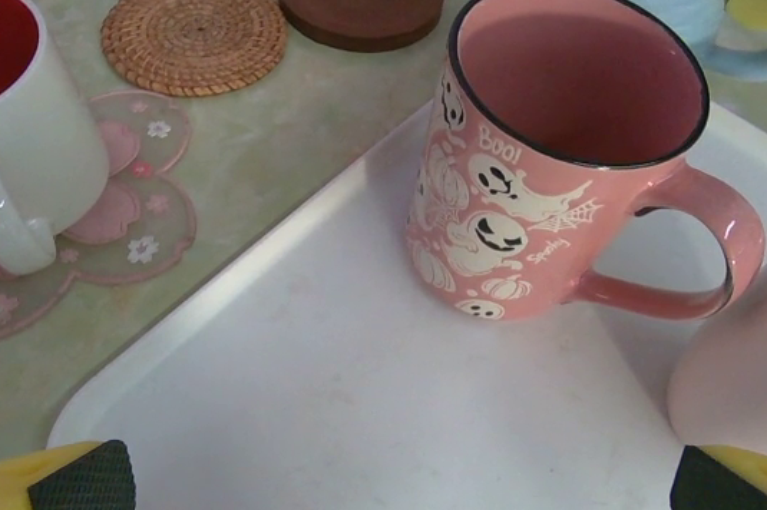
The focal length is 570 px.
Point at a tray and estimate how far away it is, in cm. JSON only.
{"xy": [344, 440], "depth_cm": 22.9}
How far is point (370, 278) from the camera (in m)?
0.267
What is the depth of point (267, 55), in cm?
33.1
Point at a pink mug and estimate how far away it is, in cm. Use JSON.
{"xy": [571, 109], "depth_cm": 23.5}
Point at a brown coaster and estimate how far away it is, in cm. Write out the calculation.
Pixel: (188, 35)
Edges: (102, 35), (286, 35)
Span in pixels = 286 - 102 = 184 px
True span ~ 10.5 cm
Depth = focal length * true span / span in pixels = 570 * 10.5 / 184 = 32.5 cm
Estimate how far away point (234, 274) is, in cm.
25.2
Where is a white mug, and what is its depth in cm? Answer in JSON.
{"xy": [19, 146], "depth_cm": 20.7}
